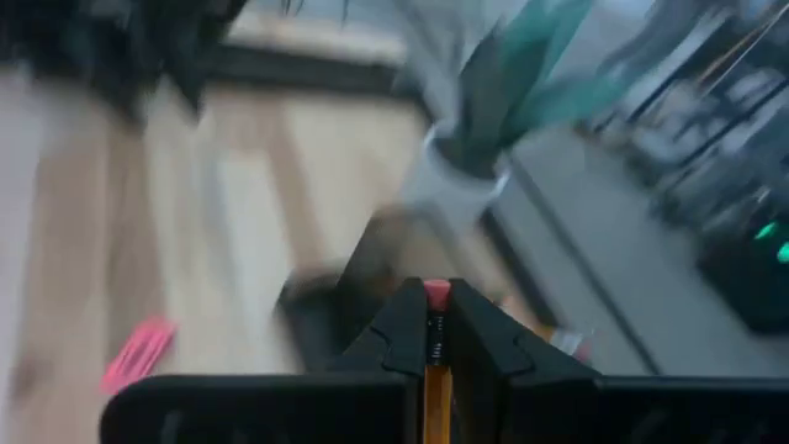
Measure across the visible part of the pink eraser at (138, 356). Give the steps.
True size ≈ 2.1 cm
Endpoints: (124, 346), (152, 367)
Size in the image = √((152 − 124)² + (367 − 346)²) = 35 px
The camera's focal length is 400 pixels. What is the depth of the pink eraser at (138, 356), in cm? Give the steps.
Distance = focal length × true size / size in the image = 400 × 2.1 / 35 = 24.0 cm
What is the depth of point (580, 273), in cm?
184.6
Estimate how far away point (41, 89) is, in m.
0.341
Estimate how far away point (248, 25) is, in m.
0.500
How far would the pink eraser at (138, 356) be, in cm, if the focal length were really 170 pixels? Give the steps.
Distance = focal length × true size / size in the image = 170 × 2.1 / 35 = 10.2 cm
